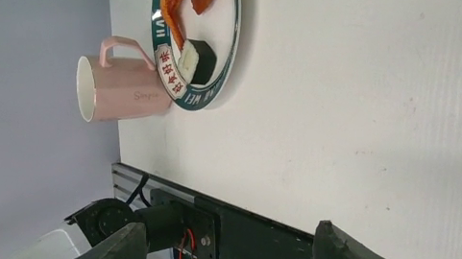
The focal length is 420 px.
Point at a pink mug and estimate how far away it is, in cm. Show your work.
Location: (121, 91)
Opposite edges: (76, 83), (154, 72)
Size in the image = sqrt((154 - 76)^2 + (83 - 72)^2) = 79 px
Real size: about 10.5 cm
Distance = focal length * real size / size in the image = 420 * 10.5 / 79 = 55.8 cm
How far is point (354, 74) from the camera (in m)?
0.311
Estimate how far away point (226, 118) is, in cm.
46.5
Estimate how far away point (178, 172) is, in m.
0.590
